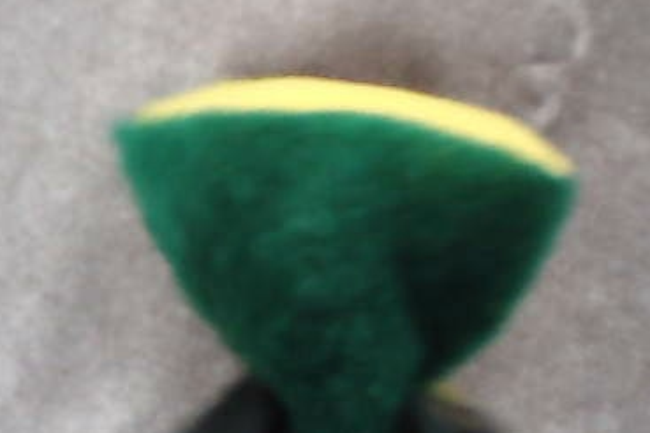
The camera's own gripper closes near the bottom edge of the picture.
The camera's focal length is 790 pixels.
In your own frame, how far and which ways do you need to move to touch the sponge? Right: 1 mm; up: 28 mm; forward: 9 mm.
